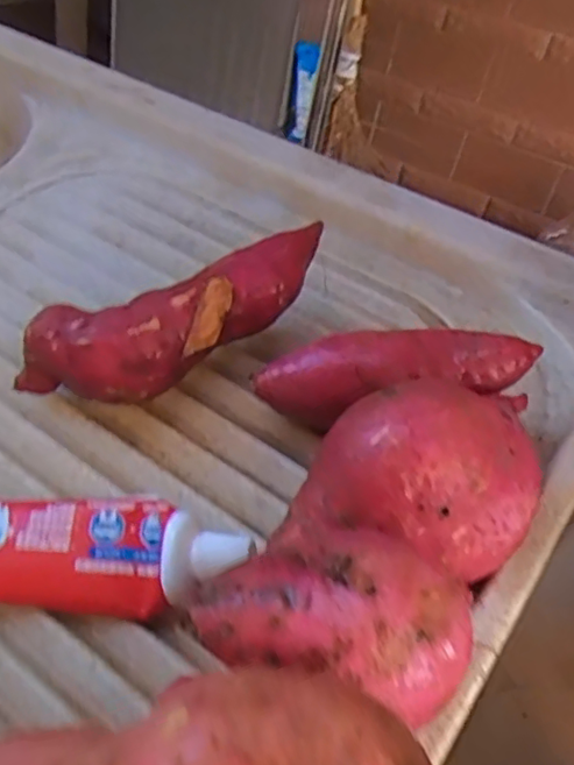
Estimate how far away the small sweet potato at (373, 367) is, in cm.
25.1
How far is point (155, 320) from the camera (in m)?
0.258
